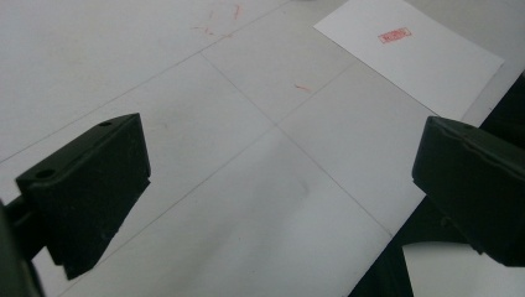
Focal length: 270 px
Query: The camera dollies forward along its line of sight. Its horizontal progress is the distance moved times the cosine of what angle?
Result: About 63 degrees
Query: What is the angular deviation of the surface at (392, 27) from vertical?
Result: About 90 degrees
